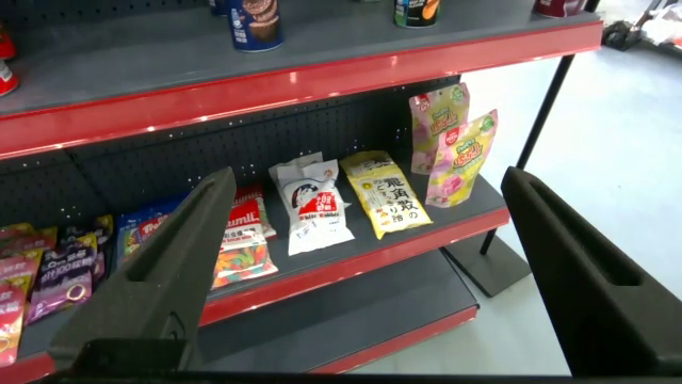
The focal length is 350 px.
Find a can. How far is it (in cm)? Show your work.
Position in the image: (249, 37)
Endpoints: (232, 26), (281, 23)
Apparent size = sqrt((281 - 232)^2 + (26 - 23)^2) = 49 px
Physical size ≈ 5.9 cm
Distance from the camera = focal length * physical size / apparent size = 350 * 5.9 / 49 = 42.1 cm
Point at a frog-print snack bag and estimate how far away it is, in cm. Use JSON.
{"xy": [465, 143], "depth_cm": 74.7}
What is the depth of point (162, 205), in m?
0.793
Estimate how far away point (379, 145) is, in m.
0.974
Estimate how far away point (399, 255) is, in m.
0.779
